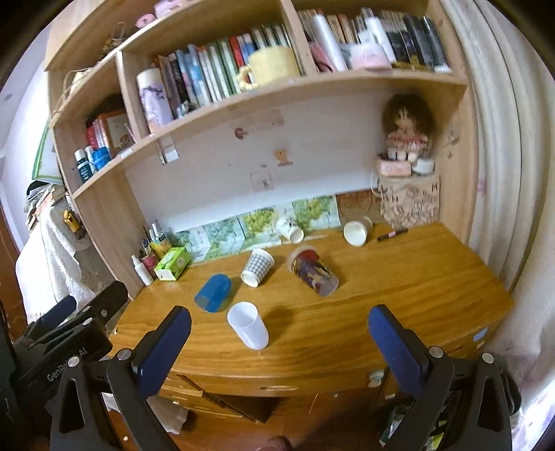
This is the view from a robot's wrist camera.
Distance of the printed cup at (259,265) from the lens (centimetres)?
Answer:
Its depth is about 55.5 cm.
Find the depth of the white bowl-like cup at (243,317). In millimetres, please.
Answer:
Its depth is about 390 mm.
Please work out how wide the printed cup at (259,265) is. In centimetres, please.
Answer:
Somewhere near 6.1 cm.
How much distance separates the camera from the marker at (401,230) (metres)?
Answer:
Somewhere near 0.576 m.
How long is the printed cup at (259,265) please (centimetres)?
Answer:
It comes to about 10.2 cm.
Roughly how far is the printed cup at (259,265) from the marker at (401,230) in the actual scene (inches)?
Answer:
My estimate is 17.1 in.
